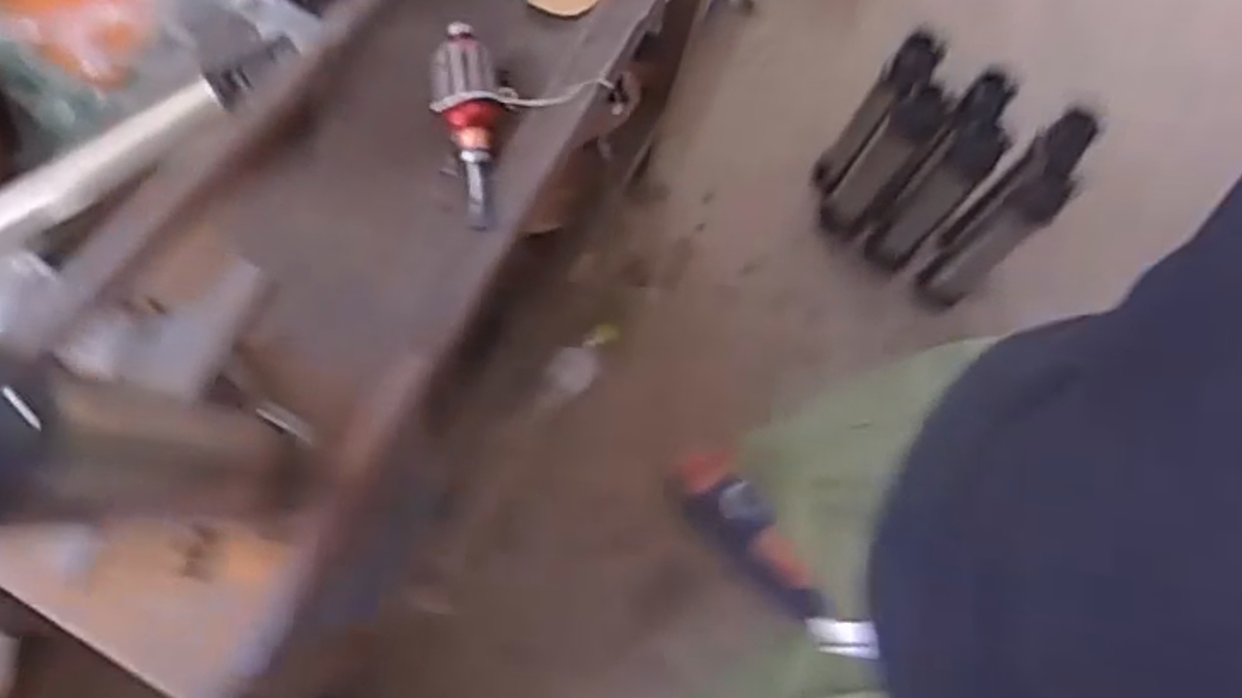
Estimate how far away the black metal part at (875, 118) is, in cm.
147.1
